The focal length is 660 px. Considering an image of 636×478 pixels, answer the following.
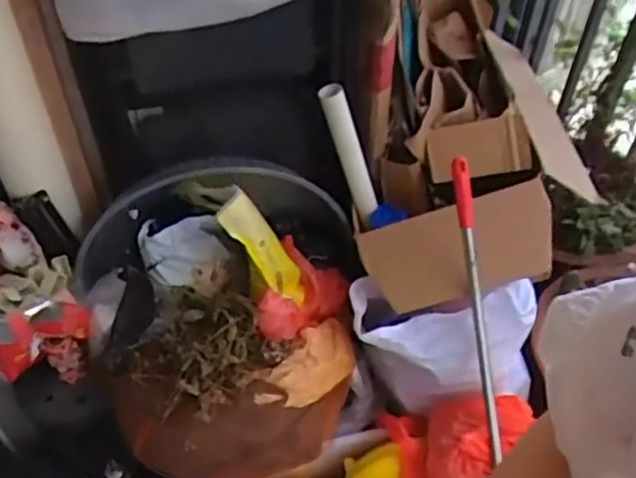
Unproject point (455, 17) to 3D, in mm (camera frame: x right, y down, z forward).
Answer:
(259, -417, 1253)

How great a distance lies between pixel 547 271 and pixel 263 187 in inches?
22.28

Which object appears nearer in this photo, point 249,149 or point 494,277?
point 249,149

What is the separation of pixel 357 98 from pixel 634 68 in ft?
2.794

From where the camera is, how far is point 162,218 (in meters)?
1.041

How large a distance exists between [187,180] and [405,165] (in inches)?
14.00

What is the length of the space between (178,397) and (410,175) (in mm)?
515

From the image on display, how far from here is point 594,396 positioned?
1.320 feet

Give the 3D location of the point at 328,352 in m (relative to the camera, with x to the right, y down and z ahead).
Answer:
(0.017, 0.184, 1.080)

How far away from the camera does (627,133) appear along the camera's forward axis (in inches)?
63.53

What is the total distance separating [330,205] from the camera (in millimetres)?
1093

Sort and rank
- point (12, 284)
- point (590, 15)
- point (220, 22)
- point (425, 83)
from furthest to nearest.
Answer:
point (590, 15) > point (425, 83) > point (12, 284) > point (220, 22)

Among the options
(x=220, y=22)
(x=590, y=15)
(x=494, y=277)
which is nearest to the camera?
(x=220, y=22)

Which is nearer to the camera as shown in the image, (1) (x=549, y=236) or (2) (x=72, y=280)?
(2) (x=72, y=280)

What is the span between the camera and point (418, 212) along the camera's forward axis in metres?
1.131

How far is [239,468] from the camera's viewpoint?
40.67 inches

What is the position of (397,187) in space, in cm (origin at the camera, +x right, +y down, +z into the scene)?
(13.5, -8.7, 112.8)

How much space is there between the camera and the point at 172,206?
103.9 cm

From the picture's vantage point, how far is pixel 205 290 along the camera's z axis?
1054mm

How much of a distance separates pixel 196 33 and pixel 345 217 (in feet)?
1.261

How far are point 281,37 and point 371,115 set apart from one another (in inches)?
8.98

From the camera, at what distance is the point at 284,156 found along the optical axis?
3.498 feet

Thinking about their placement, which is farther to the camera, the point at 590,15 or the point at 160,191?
the point at 590,15
